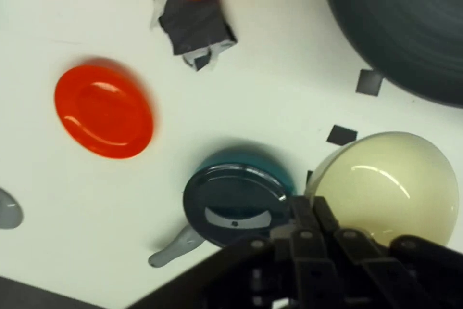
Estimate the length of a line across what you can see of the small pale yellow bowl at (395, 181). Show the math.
Actual size ≈ 7.4 cm
Opposite edges: (326, 158), (457, 215)
Size in pixels = √((457 - 326)² + (215 - 158)²) = 143 px
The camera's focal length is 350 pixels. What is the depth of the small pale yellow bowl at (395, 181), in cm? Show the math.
Distance from the camera = focal length × actual size / size in pixels = 350 × 7.4 / 143 = 18.1 cm
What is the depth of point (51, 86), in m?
0.338
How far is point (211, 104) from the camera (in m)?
0.318
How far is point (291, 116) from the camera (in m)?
0.310
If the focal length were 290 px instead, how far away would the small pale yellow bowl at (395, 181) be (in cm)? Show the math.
Distance from the camera = focal length × actual size / size in pixels = 290 × 7.4 / 143 = 15.0 cm
